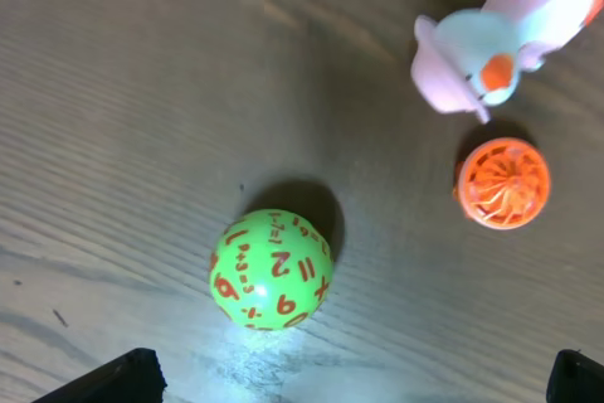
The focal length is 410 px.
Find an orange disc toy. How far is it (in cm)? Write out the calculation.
Location: (502, 188)
Edge pixels: (470, 217), (536, 151)
Size in the image = sqrt((536 - 470)**2 + (217 - 151)**2) = 93 px
True size ~ 5.2 cm
Depth = focal length * true size / size in the image = 410 * 5.2 / 93 = 22.9 cm
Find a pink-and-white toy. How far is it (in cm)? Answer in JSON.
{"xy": [488, 43], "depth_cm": 20.0}
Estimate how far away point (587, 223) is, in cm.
26.0
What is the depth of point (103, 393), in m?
0.08
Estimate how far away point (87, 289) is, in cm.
26.1
